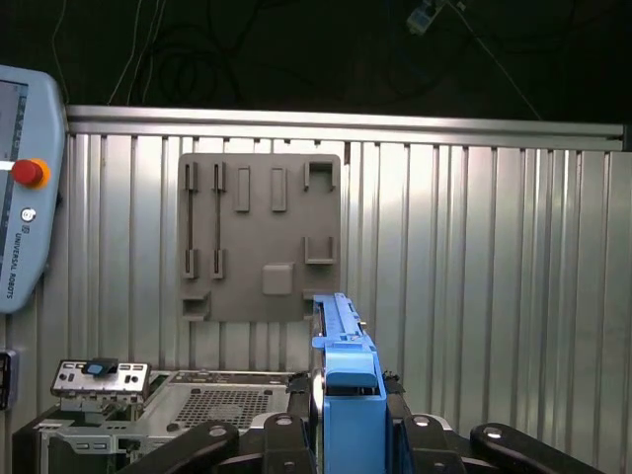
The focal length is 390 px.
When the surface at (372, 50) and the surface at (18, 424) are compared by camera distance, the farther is the surface at (372, 50).
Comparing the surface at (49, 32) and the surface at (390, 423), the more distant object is the surface at (49, 32).
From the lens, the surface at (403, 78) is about 1.32 m away.
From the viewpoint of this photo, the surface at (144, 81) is 1.30 m away.
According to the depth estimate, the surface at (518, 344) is 0.53 m from the camera.
